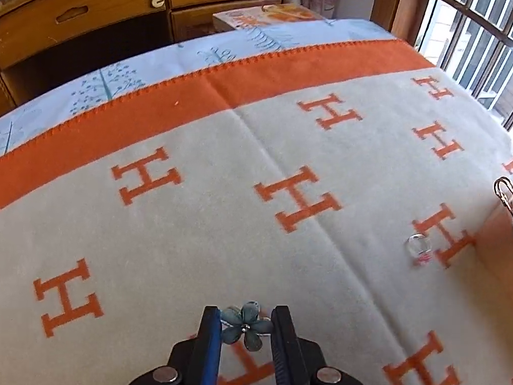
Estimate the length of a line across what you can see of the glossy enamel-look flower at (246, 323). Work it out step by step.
Actual span ~ 2.0 cm
Opposite edges: (246, 302), (246, 348)
Span in the image = 348 - 302 = 46 px
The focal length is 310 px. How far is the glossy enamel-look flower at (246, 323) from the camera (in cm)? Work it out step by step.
Distance from the camera = focal length * actual span / span in the image = 310 * 2.0 / 46 = 13.5 cm
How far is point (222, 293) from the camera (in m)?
0.183
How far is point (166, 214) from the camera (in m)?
0.208
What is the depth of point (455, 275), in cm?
18.5
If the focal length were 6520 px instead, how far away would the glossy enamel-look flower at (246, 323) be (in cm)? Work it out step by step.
Distance from the camera = focal length * actual span / span in the image = 6520 * 2.0 / 46 = 283.5 cm
